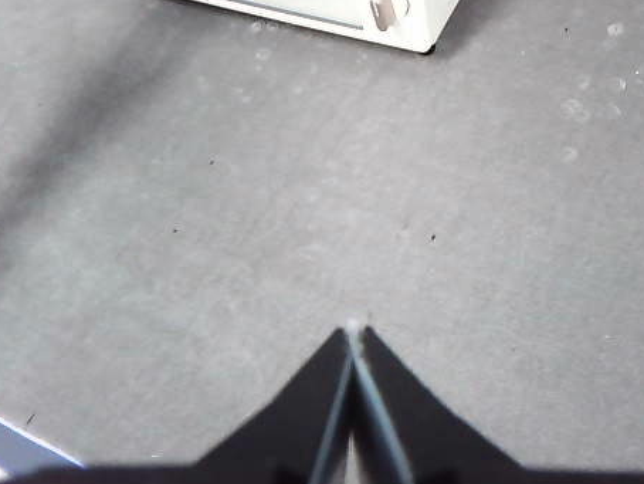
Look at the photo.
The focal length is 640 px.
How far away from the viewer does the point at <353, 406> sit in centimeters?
Close to 12cm.
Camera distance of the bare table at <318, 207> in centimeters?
Its depth is about 53cm.
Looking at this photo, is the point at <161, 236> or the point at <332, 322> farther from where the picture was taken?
The point at <161, 236> is the more distant one.
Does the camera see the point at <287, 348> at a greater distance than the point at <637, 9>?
no
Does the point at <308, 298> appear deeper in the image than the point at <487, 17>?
no
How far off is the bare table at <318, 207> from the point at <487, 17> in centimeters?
My estimate is 25cm.
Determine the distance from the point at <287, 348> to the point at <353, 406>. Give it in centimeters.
Approximately 36cm.
